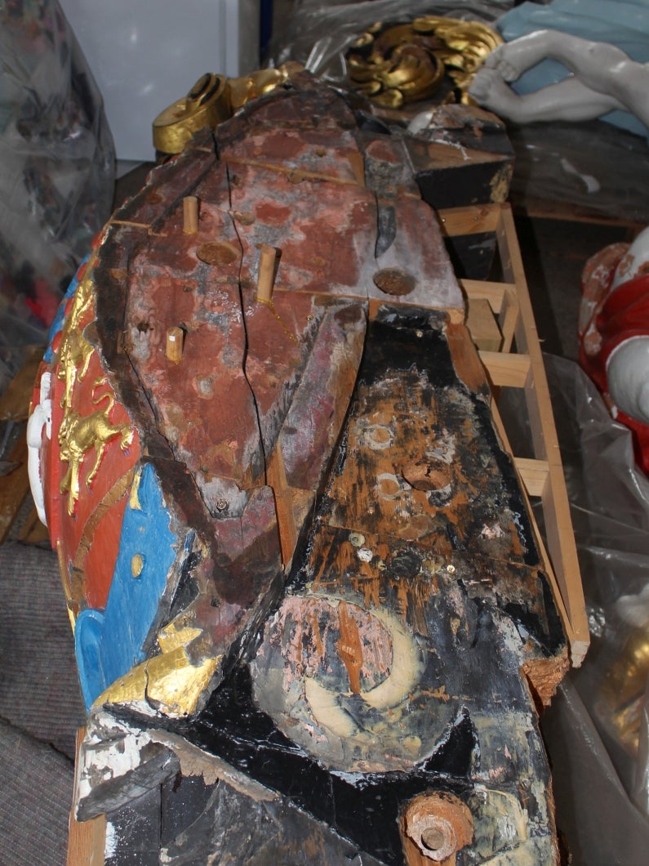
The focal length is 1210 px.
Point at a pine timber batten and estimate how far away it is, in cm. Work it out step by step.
Position in the image: (539, 405)
Endpoints: (480, 207), (580, 662)
Span in the image = √((580 − 480)² + (662 − 207)²) = 466 px
Actual span ≈ 71.0 cm
Distance from the camera = focal length × actual span / span in the image = 1210 × 71.0 / 466 = 184.4 cm
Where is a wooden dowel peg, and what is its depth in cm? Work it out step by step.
Position in the image: (265, 273)
Endpoints: (264, 303), (268, 244)
Span in the image = √((268 − 264)² + (303 − 244)²) = 59 px
Actual span ≈ 7.9 cm
Distance from the camera = focal length × actual span / span in the image = 1210 × 7.9 / 59 = 162.0 cm
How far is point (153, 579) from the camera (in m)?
1.367
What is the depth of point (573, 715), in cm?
209.4
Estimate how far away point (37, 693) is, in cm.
216.8
